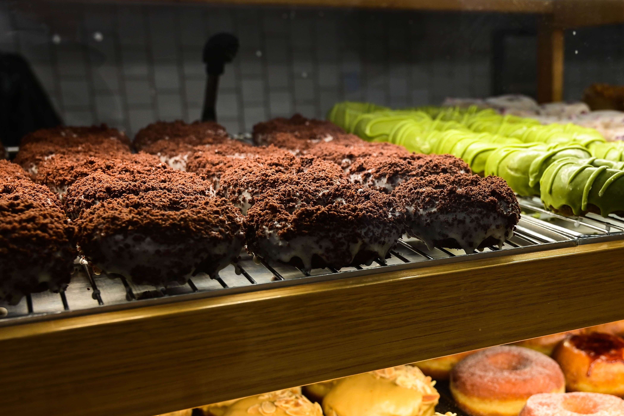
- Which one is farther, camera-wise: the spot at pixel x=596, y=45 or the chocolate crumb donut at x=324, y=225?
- Probably the spot at pixel x=596, y=45.
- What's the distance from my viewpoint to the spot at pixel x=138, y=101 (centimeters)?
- 98 cm.
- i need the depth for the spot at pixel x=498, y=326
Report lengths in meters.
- Roughly 0.61 m.
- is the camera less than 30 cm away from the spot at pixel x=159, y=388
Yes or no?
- no
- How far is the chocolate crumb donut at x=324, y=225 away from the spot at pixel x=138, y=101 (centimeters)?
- Looks like 49 cm.
